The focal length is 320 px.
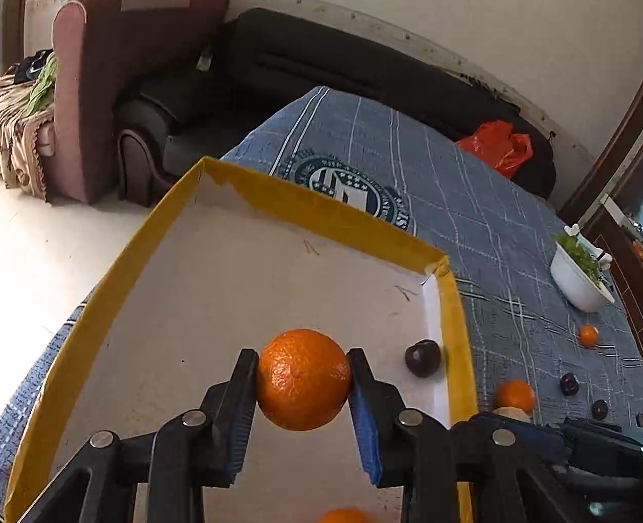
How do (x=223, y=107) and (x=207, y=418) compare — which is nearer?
(x=207, y=418)

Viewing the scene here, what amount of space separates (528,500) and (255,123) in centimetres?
137.1

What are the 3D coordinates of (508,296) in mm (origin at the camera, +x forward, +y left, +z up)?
(325, -223, -39)

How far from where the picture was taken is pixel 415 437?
0.066m

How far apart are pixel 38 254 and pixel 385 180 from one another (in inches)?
51.17

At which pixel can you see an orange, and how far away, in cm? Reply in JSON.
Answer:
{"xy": [303, 378], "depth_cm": 9.2}

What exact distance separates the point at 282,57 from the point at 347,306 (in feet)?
4.637

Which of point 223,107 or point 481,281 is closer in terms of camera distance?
point 481,281

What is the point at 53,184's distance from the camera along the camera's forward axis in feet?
3.295

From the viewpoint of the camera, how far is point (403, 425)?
0.071 metres

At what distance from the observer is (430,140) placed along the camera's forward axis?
0.578 metres

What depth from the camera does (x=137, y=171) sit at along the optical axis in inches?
43.16

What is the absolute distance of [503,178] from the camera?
23.99 inches

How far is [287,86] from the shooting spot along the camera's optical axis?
1.255m

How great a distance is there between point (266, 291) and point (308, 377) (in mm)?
123

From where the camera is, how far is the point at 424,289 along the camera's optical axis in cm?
26.9

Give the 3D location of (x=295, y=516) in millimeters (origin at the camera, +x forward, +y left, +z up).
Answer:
(122, 11, -130)
